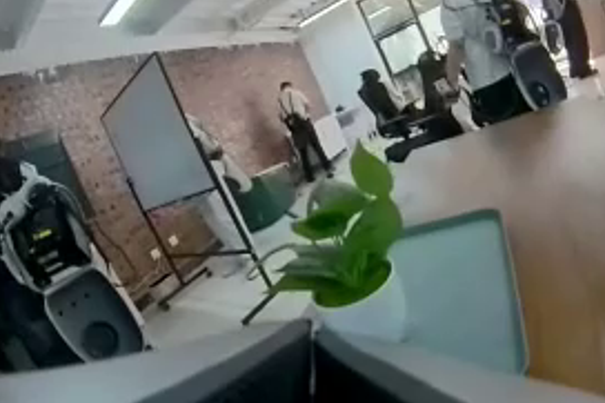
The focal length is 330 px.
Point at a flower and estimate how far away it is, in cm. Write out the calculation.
Pixel: (352, 234)
Edges: (321, 305), (376, 156)
Span in pixels = sqrt((376 - 321)^2 + (305 - 156)^2) = 159 px
Real span: about 15.8 cm
Depth = focal length * real span / span in pixels = 330 * 15.8 / 159 = 32.8 cm
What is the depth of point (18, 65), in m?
2.503
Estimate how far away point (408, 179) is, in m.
0.888
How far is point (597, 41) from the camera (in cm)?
433.4
